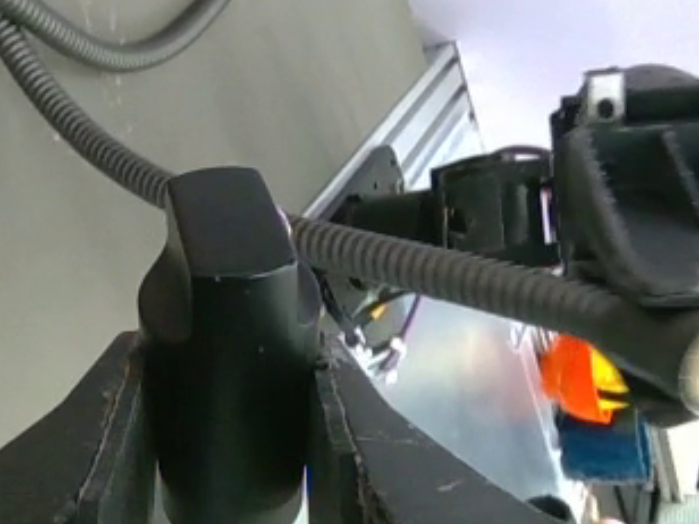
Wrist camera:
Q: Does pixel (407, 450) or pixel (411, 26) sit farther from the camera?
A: pixel (411, 26)
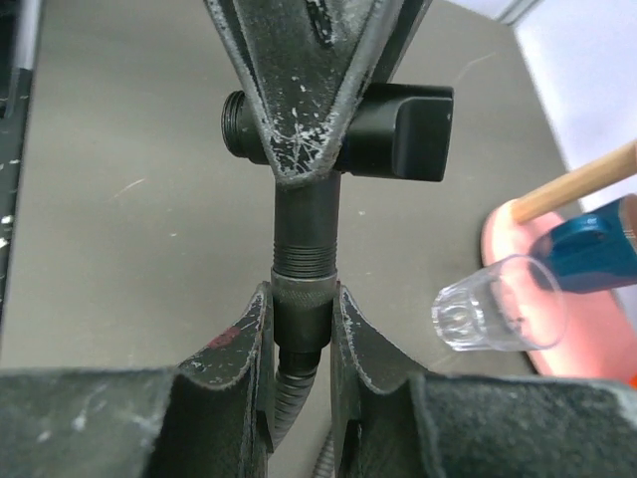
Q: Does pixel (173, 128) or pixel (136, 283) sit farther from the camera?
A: pixel (173, 128)
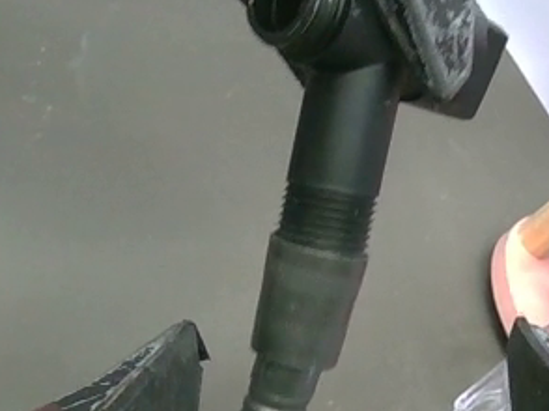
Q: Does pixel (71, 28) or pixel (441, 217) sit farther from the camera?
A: pixel (441, 217)
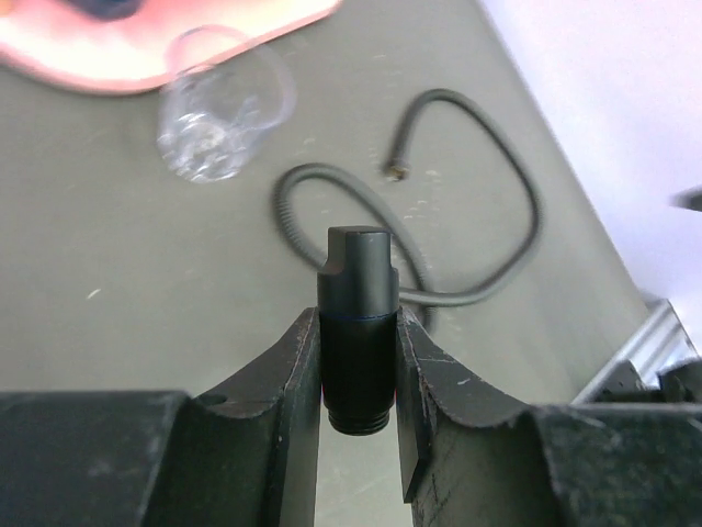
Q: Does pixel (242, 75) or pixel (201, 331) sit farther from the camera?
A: pixel (242, 75)
